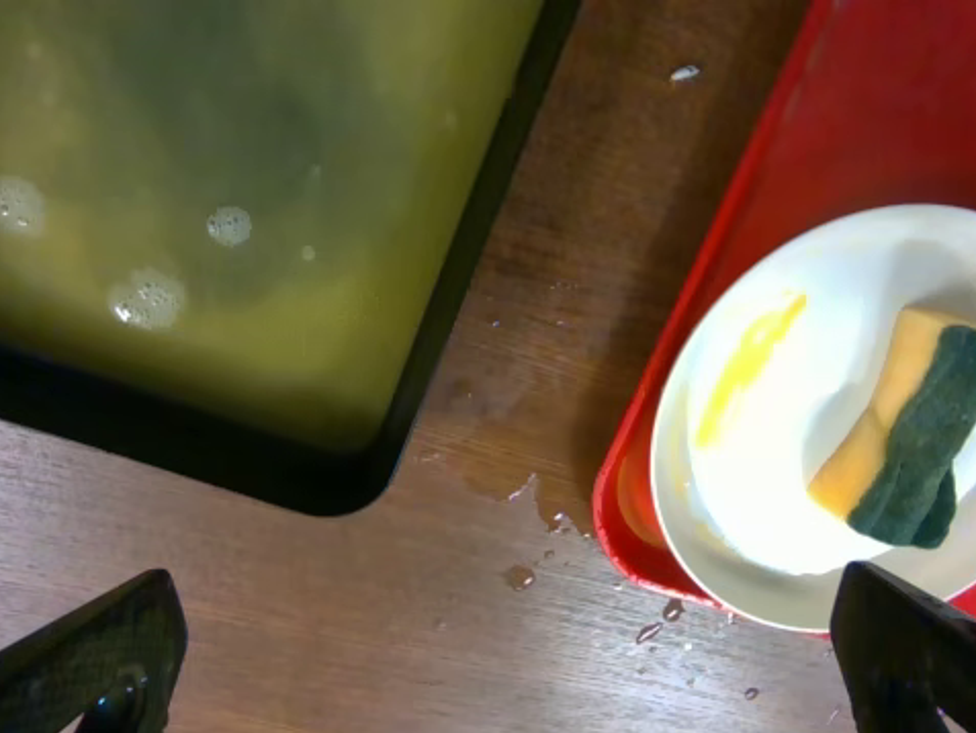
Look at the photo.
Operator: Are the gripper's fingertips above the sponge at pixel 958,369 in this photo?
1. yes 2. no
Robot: 2
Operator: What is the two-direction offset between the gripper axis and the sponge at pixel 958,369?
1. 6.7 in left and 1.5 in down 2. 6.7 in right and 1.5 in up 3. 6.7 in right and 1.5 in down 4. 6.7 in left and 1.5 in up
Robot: 3
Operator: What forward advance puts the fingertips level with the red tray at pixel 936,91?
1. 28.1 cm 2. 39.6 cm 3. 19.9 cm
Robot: 3
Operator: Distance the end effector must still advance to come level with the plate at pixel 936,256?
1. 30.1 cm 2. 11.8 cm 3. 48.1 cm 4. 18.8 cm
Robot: 4
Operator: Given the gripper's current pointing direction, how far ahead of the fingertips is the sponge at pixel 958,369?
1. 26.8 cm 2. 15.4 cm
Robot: 2
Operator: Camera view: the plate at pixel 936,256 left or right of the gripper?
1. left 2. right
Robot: 2
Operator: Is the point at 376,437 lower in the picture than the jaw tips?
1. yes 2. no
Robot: 2
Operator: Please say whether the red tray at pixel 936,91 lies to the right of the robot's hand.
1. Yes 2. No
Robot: 1
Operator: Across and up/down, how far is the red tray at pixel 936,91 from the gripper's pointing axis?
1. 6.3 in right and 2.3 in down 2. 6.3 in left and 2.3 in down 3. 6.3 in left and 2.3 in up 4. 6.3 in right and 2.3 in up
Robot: 4
